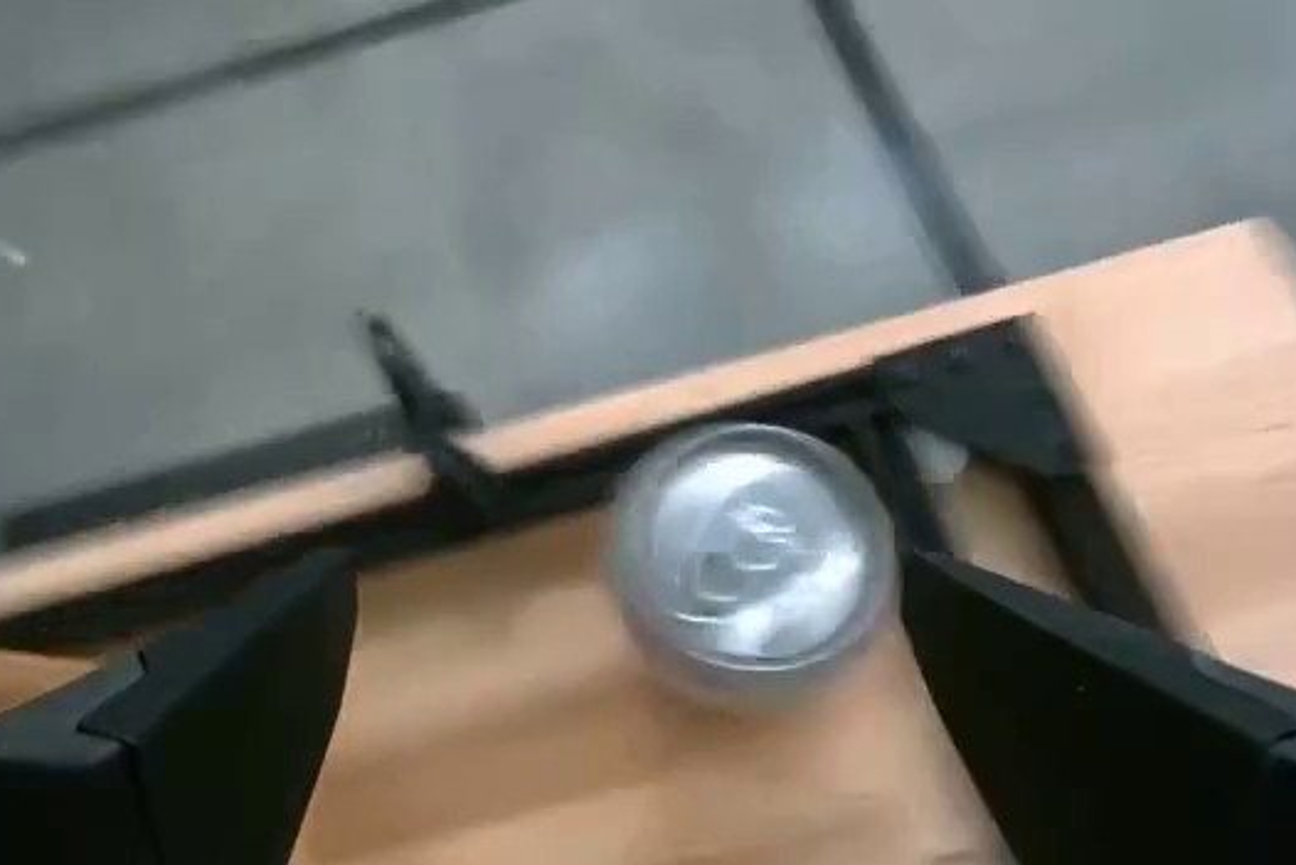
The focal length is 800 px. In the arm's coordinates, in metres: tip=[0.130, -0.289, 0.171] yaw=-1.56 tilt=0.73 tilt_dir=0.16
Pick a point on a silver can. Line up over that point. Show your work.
Silver can: pixel (752, 580)
Spot straight below the gripper: (666, 639)
Offset right in the image ≈ 0.019 m
Offset up in the image ≈ 0.012 m
Image right, in the arm's axes = (cos(yaw), sin(yaw)) = (cos(-1.56), sin(-1.56)) = (0.011, -1.000)
Image up, in the arm's axes = (-sin(yaw), cos(yaw)) = (1.000, 0.011)
Move = offset right × image right + offset up × image up = 0.019 × (0.011, -1.000) + 0.012 × (1.000, 0.011) = (0.012, -0.019) m
Target = tip + move = (0.130, -0.289) + (0.012, -0.019) = (0.142, -0.308) m
Length of the move = √(0.012² + (-0.019)²) = 0.022 m
Lined up already (within 0.02 m)? 0.022 ≥ 0.02, so no
